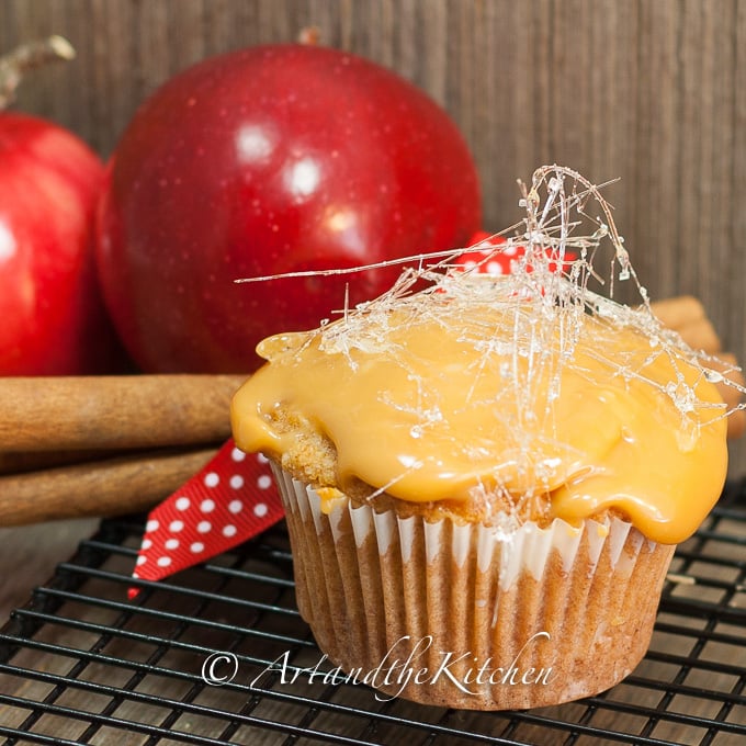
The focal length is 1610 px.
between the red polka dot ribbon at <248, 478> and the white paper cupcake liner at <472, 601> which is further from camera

The red polka dot ribbon, by depth.

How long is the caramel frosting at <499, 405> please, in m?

It's 0.071 metres long.

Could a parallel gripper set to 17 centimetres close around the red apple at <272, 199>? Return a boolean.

True

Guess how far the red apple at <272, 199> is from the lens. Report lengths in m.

It's 0.302 metres away.

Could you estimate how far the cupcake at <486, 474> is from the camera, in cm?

Looks like 23.1 centimetres.

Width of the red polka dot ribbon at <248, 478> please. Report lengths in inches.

Probably around 0.7 inches.

